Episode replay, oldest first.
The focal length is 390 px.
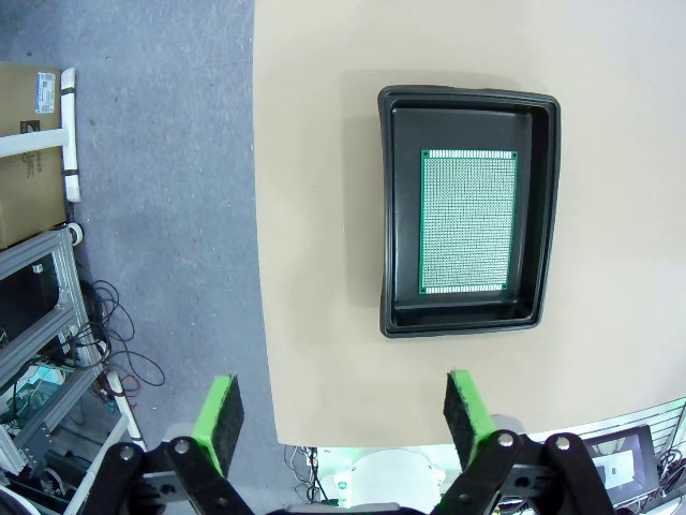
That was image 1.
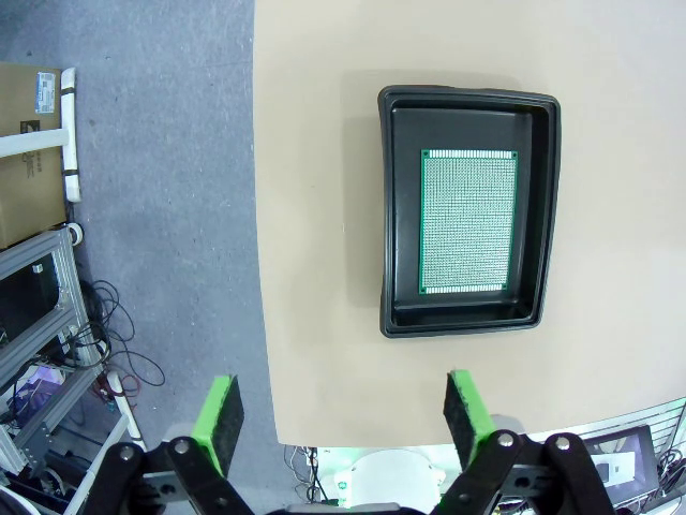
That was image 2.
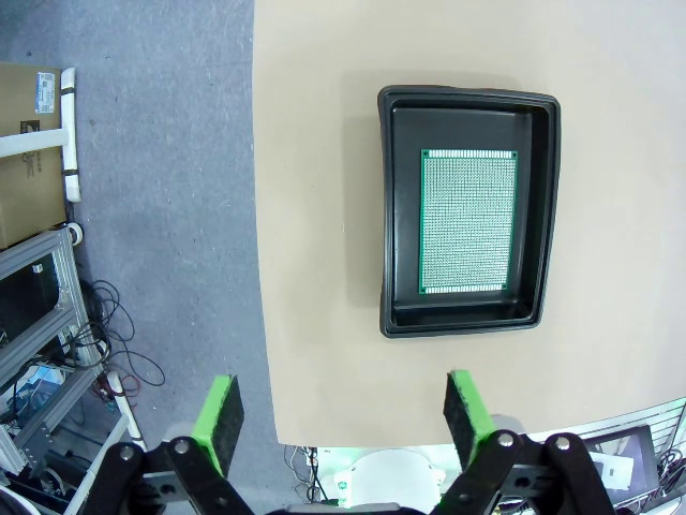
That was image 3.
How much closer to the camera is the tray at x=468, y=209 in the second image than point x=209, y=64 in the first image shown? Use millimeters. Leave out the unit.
729
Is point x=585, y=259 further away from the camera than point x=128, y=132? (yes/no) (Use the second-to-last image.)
No.
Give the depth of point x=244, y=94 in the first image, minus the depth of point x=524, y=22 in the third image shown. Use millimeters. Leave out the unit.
818
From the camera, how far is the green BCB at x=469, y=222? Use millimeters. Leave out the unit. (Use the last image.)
298
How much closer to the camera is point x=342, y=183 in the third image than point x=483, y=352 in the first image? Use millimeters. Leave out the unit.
52
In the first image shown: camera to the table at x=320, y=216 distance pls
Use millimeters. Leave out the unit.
301
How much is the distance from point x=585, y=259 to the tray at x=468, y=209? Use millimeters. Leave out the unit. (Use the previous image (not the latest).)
133
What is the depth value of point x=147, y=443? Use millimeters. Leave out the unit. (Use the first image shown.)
1589
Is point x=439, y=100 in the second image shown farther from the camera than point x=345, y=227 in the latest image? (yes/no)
No.
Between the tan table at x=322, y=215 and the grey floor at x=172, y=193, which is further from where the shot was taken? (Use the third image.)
grey floor
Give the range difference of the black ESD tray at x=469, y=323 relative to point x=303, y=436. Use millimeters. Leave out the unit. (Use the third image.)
-79
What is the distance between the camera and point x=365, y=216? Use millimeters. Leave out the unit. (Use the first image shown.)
300
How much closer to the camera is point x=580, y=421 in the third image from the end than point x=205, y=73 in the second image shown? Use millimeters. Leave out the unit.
653
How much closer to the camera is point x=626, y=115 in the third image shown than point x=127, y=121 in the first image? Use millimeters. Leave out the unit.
820
